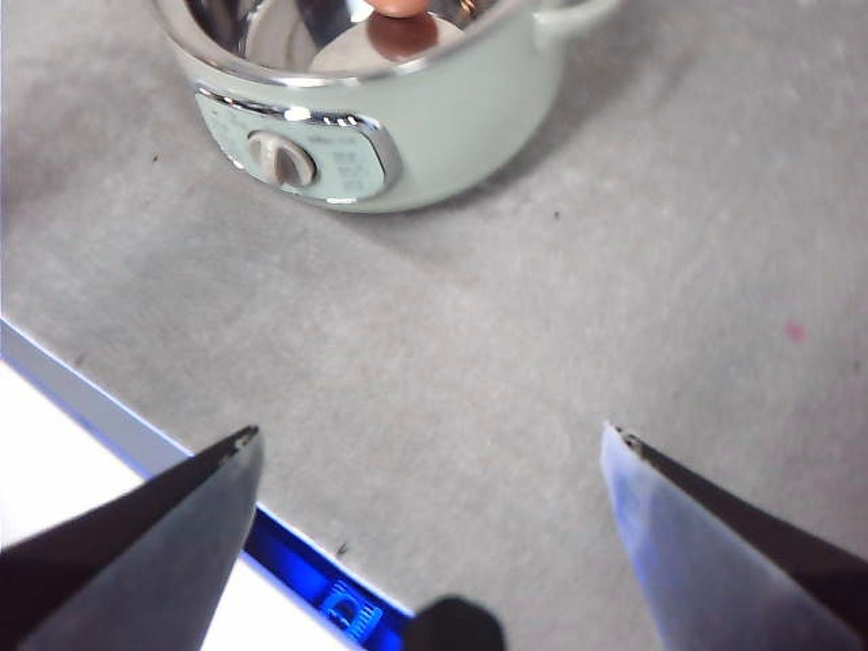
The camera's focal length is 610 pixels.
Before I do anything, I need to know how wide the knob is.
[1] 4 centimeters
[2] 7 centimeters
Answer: 1
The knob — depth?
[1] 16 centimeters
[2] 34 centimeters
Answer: 2
